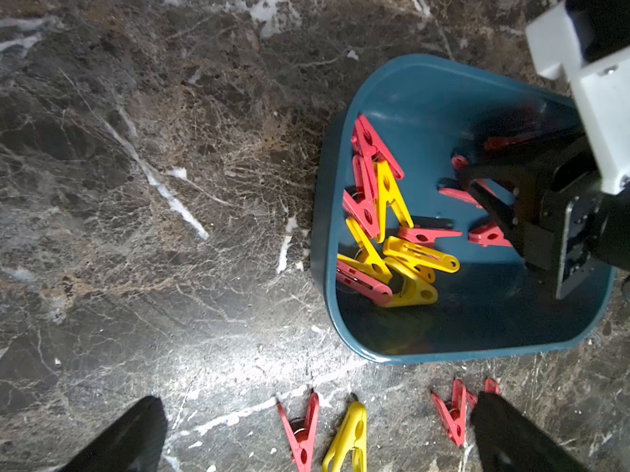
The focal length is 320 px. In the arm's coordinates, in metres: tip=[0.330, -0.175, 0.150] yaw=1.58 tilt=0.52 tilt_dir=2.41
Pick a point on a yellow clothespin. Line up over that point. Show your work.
Yellow clothespin: at (353, 431)
Going straight down, the gripper lands at: (245, 287)
Gap right in the image ≈ 0.078 m
Gap up in the image ≈ -0.112 m
Image right, in the arm's axes = (cos(yaw), sin(yaw)) = (cos(1.58), sin(1.58)) = (-0.009, 1.000)
Image up, in the arm's axes = (-sin(yaw), cos(yaw)) = (-1.000, -0.009)
Move = gap right × image right + gap up × image up = 0.078 × (-0.009, 1.000) + (-0.112) × (-1.000, -0.009) = (0.111, 0.079) m
New position = tip + move = (0.330, -0.175) + (0.111, 0.079) = (0.441, -0.096) m
Length of the move = √(0.111² + 0.079²) = 0.136 m
Lined up before the move (within 0.02 m)? 0.136 ≥ 0.02, so no
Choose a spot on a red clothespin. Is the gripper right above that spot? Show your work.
Red clothespin: at (302, 437)
Going straight down, the gripper lands at: (245, 287)
Gap right in the image ≈ 0.038 m
Gap up in the image ≈ -0.109 m
Image right, in the arm's axes = (cos(yaw), sin(yaw)) = (cos(1.58), sin(1.58)) = (-0.009, 1.000)
Image up, in the arm's axes = (-sin(yaw), cos(yaw)) = (-1.000, -0.009)
Move = gap right × image right + gap up × image up = 0.038 × (-0.009, 1.000) + (-0.109) × (-1.000, -0.009) = (0.109, 0.039) m
New position = tip + move = (0.330, -0.175) + (0.109, 0.039) = (0.439, -0.136) m
Length of the move = √(0.109² + 0.039²) = 0.116 m
Lined up (within 0.02 m)? 0.116 ≥ 0.02, so no
